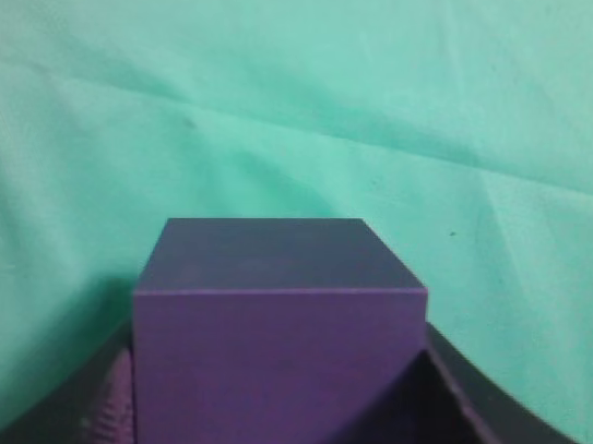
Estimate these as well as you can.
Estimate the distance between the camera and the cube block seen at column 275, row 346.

10.5cm

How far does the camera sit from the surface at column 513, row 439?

7.7cm

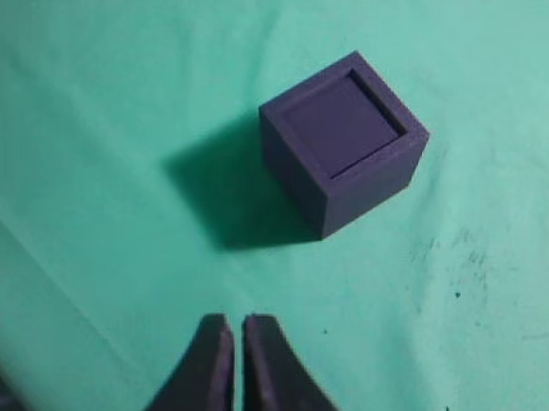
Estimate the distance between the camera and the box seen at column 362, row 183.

42.1cm

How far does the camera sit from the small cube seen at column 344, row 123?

42.7cm

